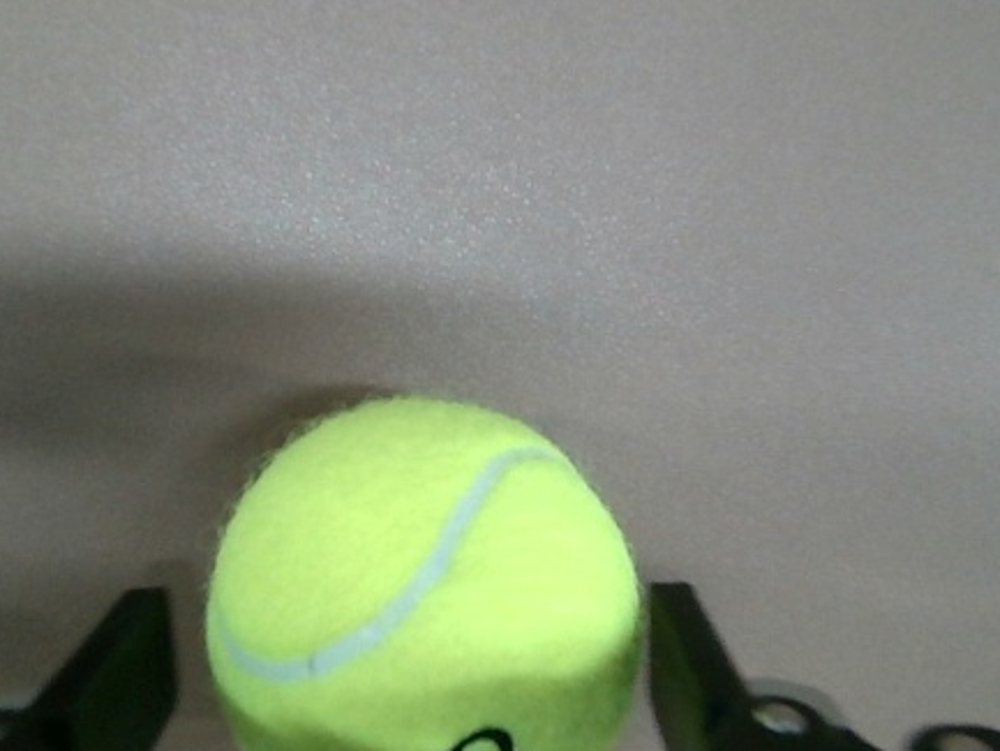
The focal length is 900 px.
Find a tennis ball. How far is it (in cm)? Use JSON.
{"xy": [423, 615], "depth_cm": 11.9}
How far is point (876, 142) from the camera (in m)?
0.179
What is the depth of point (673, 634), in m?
0.141
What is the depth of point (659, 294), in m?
0.171
